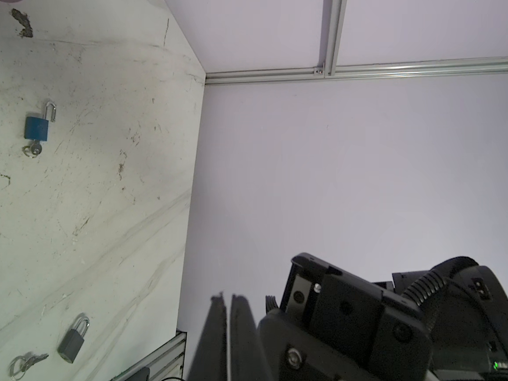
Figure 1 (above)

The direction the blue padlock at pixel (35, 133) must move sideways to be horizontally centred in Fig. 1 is right.
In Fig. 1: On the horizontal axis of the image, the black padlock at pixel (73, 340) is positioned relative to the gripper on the left.
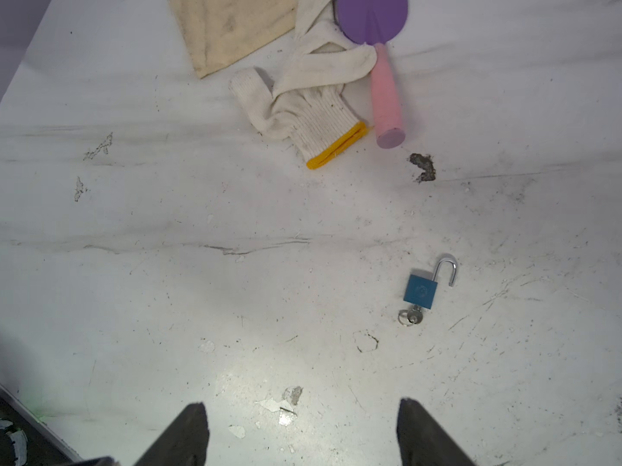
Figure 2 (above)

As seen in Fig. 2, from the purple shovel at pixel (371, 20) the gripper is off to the left.
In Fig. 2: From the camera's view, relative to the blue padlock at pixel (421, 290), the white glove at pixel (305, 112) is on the left.
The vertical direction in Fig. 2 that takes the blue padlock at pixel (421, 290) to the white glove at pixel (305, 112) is up.
